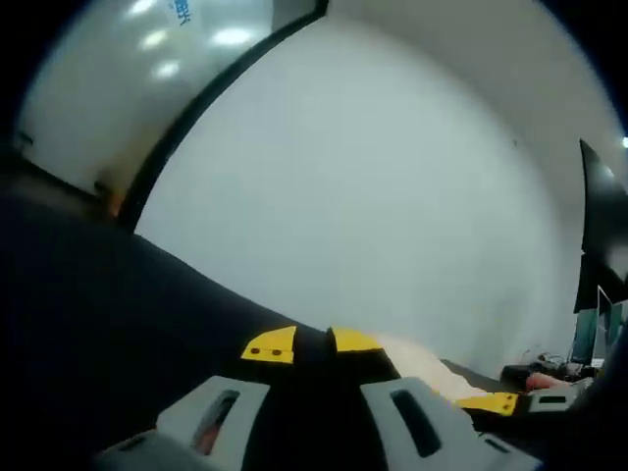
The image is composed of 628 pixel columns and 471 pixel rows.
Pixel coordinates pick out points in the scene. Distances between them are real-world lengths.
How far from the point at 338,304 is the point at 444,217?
0.515m

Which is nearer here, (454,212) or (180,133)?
(180,133)

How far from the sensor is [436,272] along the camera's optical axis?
2.134 feet

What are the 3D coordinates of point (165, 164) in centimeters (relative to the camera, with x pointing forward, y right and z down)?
(50.7, -49.7, -23.6)

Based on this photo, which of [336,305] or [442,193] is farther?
[442,193]

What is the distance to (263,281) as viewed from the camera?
54.5 cm

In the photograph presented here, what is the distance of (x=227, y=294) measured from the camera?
45.4cm

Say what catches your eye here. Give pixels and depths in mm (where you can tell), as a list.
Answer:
- plain white wall [373, 196]: 640 mm
- table [118, 293]
- dark-framed glass partition [118, 87]
- towel [425, 363]

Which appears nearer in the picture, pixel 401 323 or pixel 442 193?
pixel 401 323

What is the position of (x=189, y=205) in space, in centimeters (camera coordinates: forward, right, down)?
(52.3, -38.0, -9.3)

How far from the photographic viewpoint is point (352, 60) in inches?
28.73

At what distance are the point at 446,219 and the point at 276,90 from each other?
2.665ft

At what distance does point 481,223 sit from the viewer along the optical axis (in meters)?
0.727

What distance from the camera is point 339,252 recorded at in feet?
1.952

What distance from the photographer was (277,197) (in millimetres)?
579

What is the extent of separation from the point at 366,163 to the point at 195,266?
621 millimetres

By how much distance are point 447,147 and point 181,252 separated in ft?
3.671

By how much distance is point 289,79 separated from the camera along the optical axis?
0.642m
